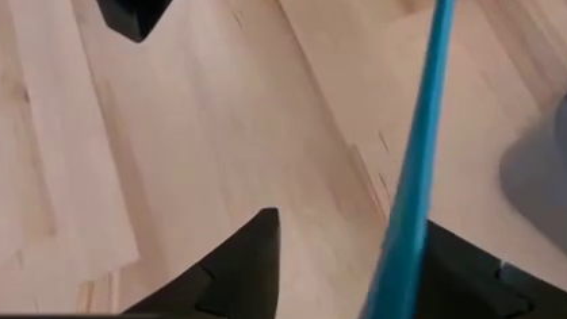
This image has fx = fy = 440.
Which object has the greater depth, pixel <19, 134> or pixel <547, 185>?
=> Looks like pixel <19, 134>.
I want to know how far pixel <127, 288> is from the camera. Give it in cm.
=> Somewhere near 26.1 cm.
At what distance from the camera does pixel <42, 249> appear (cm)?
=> Around 27.6 cm.
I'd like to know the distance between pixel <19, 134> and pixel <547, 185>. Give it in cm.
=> That's roughly 33.3 cm.
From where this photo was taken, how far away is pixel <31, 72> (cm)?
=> About 31.4 cm from the camera.
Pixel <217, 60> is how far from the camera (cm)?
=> About 29.5 cm.
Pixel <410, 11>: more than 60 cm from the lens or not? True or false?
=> False
